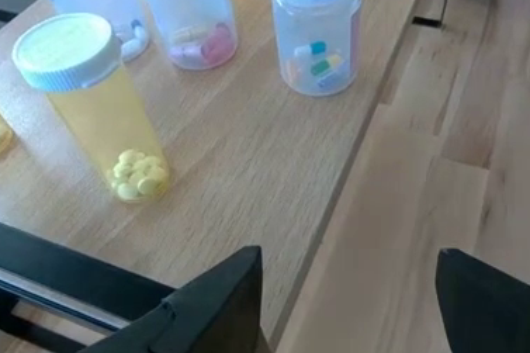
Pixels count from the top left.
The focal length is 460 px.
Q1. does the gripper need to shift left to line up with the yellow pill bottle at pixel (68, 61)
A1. yes

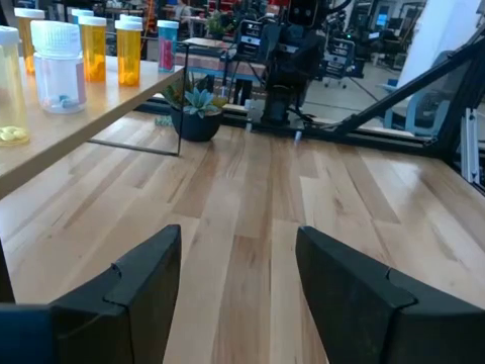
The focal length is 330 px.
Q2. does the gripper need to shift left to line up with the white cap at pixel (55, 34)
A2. yes

